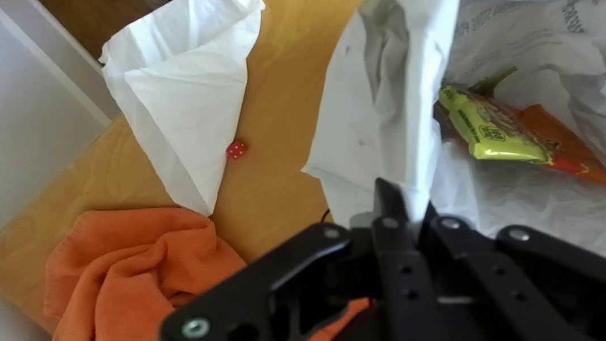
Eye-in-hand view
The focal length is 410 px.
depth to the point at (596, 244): 8.9 inches
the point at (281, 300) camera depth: 3.9 inches
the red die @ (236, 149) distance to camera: 16.9 inches
